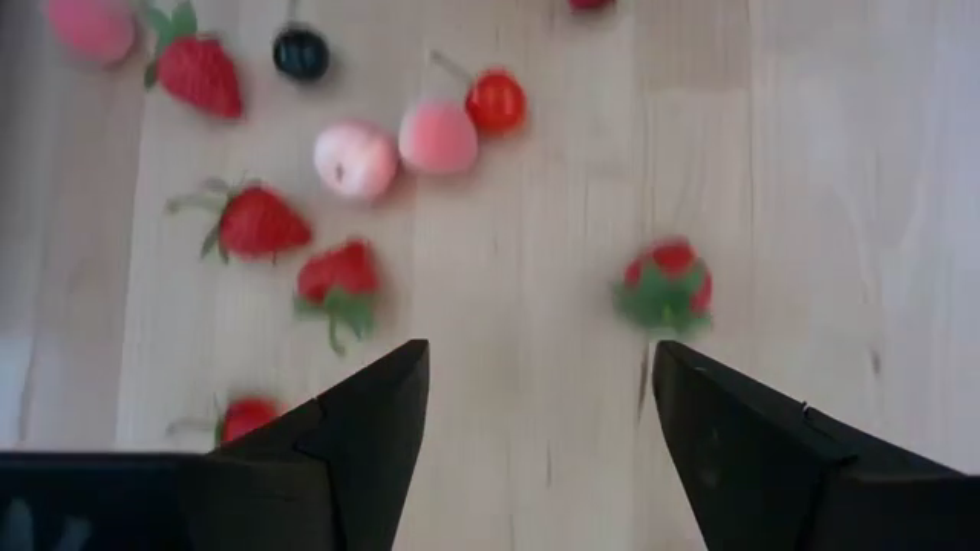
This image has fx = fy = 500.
<question>When laying out callouts, which side of the dark cherry at (x=300, y=52), right or left, is farther from the gripper?</question>
<answer>left</answer>
<question>Tearing strips off a print of this image starting at its bottom, which of the pink ball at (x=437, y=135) or the dark cherry at (x=300, y=52) is torn away first?</question>
<answer>the pink ball</answer>
<question>If I pad the canvas so the dark cherry at (x=300, y=52) ends up centred, which side needs no padding, left or right?</question>
<answer>right</answer>
<question>If the image were flipped left-to-right, on which side of the strawberry at (x=339, y=285) would the red cherry at (x=495, y=98) be, left or right?</question>
<answer>left</answer>
<question>If I'm facing the camera, should I look to my left or right of the strawberry at (x=339, y=285) to find the red cherry at (x=495, y=98)?</question>
<answer>left</answer>
<question>If the photo is rotated 90 degrees clockwise, which ends up farther right: the dark cherry at (x=300, y=52) or the pink ball?</question>
<answer>the dark cherry</answer>
